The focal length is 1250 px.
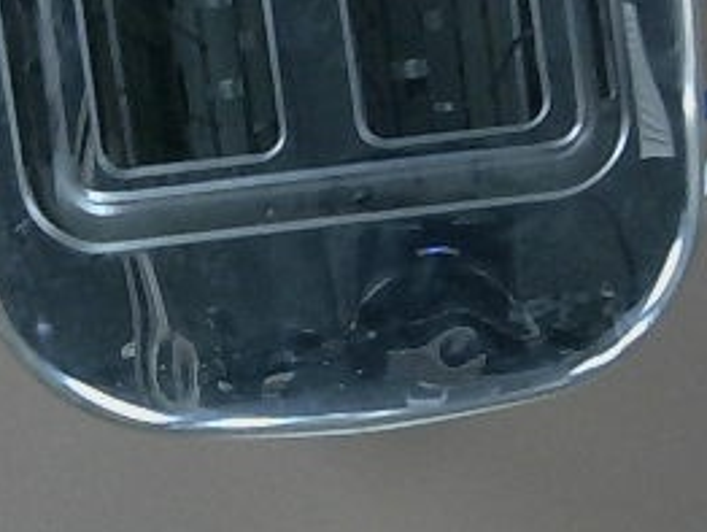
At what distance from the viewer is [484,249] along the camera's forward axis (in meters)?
0.246

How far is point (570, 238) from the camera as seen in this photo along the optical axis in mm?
246

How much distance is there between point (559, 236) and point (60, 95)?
104 mm

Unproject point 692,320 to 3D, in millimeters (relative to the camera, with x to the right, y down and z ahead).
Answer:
(116, 19, 427)

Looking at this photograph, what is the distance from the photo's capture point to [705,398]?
0.427 meters

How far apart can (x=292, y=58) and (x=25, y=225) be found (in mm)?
63

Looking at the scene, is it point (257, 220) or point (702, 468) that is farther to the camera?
point (702, 468)

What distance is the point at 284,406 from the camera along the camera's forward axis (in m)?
0.252

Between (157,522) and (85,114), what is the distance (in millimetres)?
224

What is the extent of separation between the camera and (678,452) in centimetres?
42.9

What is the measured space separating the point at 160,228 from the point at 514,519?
228mm

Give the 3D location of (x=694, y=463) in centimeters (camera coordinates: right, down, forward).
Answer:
(11.7, 6.8, 42.9)

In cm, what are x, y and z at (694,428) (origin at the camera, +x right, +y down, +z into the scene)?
(11.7, 5.6, 42.8)

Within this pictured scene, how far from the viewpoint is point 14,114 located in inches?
9.93

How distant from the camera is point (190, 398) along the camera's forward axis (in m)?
0.253

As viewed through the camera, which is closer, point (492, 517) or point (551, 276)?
point (551, 276)

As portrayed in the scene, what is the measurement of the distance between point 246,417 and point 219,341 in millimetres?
16

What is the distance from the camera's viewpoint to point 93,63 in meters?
0.259

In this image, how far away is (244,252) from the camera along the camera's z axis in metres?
0.249
